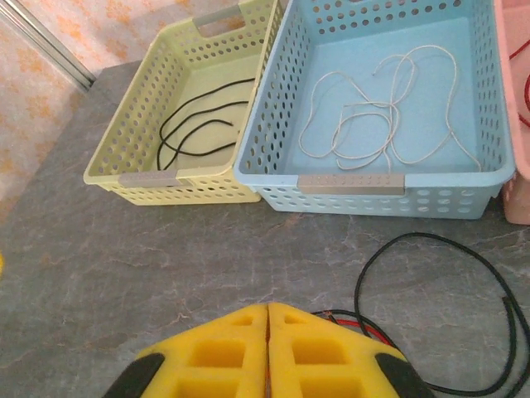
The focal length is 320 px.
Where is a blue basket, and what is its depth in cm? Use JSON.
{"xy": [328, 36], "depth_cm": 44.6}
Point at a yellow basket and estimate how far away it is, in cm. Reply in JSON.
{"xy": [186, 64], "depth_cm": 54.7}
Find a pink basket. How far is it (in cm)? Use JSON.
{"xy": [516, 192], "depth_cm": 21.6}
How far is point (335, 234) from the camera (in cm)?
31.4
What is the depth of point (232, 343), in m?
0.07
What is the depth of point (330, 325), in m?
0.08
